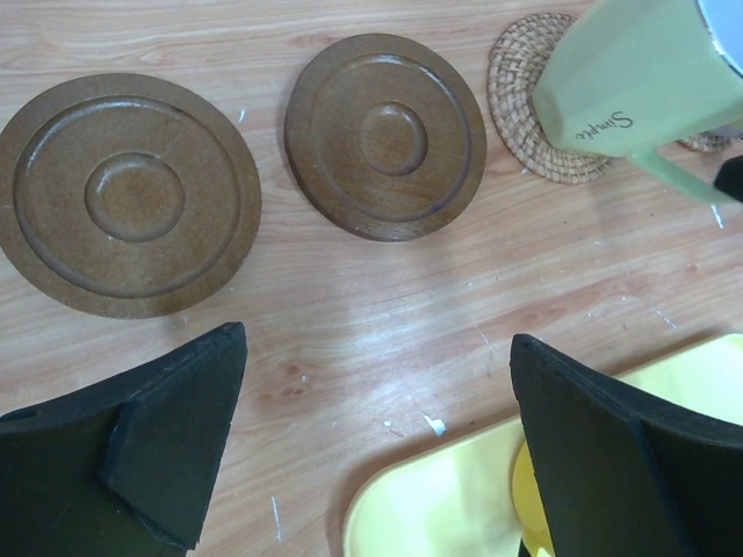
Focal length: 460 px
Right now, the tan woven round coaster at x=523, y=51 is 216 mm from the gripper tips.
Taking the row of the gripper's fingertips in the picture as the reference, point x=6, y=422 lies below it.
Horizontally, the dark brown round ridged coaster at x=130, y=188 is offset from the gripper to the left.
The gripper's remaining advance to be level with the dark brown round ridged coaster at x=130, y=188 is 78 mm.
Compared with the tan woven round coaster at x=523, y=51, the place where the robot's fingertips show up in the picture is lower.
